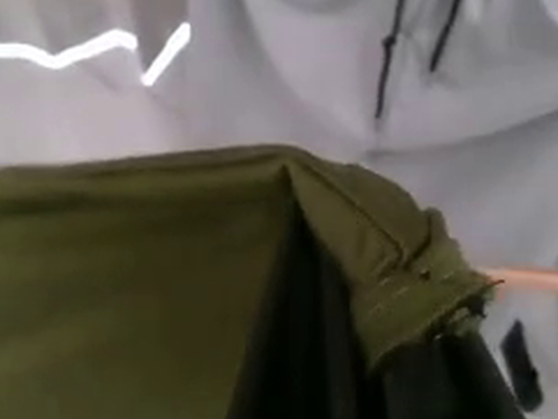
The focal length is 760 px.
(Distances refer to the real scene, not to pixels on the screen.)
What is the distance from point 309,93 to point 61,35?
94.8 centimetres

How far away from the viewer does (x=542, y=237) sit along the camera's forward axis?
2.076 feet

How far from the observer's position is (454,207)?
2.249 ft

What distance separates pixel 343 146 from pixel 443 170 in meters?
0.096

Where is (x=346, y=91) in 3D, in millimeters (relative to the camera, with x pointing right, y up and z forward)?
(60, 103, 663)

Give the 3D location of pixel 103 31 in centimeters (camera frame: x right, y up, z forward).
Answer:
(-35.2, 35.6, 150.7)

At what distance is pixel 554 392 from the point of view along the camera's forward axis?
1.261m

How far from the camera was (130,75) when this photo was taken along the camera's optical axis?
4.995 feet

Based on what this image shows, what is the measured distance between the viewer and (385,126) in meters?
0.645

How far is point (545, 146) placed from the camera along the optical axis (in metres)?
0.551

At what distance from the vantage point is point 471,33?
0.498 metres

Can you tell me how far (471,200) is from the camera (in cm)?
67.5

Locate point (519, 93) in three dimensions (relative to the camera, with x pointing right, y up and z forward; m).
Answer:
(0.164, 0.078, 0.510)

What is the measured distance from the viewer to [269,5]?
655mm
